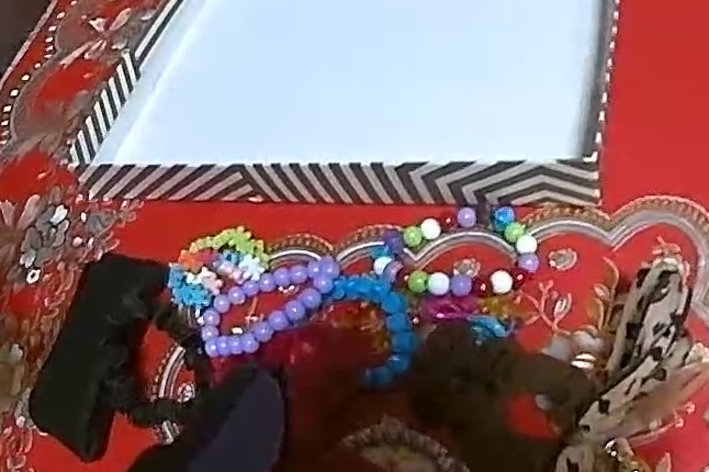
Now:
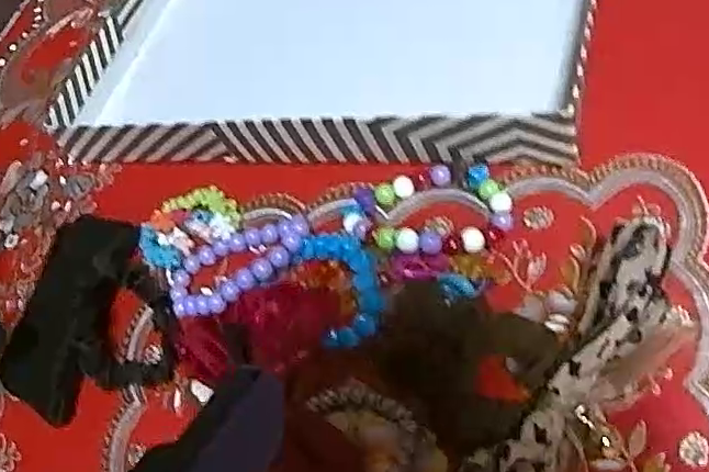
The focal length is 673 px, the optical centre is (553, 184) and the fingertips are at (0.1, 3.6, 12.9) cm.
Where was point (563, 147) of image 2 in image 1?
[586, 191]
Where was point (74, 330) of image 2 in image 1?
[104, 368]
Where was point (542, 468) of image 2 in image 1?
out of view
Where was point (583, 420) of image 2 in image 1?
[612, 455]
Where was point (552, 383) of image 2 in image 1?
[583, 420]
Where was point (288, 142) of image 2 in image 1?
[314, 183]
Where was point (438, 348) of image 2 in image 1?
[472, 388]
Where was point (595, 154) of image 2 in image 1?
[616, 196]
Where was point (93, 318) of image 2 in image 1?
[124, 356]
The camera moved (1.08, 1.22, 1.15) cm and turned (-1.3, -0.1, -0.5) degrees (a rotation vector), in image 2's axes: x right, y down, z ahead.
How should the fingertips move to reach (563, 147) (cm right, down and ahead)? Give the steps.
Same point in image 1: (586, 191)
Lens distortion: small
With the camera's turn undone = (586, 191) rotated by (1.3, 0.1, 0.5) degrees = (587, 176)
Disparity in y = 176 - 147 = 29 px
Pixels from centre = 176 - 184 = -8 px
Depth = (focal length * move down - pixels from centre * move ahead) / disparity = (673 * 1.22 - (-8) * 1.15) / 29 = (821.06 - (-9.2)) / 29 = 830.26 / 29 = 28.6 cm
Right of the camera = (x - centre x) * depth / focal length = (563 - 553) * 28.6 / 673 = 0.4 cm
Down from the camera = (y - centre y) * depth / focal length = (147 - 184) * 28.6 / 673 = -1.6 cm
Offset = (right, down, depth) - fingertips = (0.4, -1.6, 28.6) - (0.1, 3.6, 12.9) = (0.3, -5.2, 15.7) cm
If I closed now, would that point be between the fingertips? no
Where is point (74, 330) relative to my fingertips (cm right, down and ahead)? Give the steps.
Same point in image 1: (104, 368)
Lens distortion: too large to triangulate
Depth ≈ 25.8 cm
Right of the camera ≈ -23.1 cm
Down from the camera ≈ 7.1 cm
Offset = (right, down, depth) - fingertips = (-23.1, 7.1, 25.8) - (0.1, 3.6, 12.9) = (-23.2, 3.5, 12.9) cm
If I closed now, would that point be between the fingertips? no
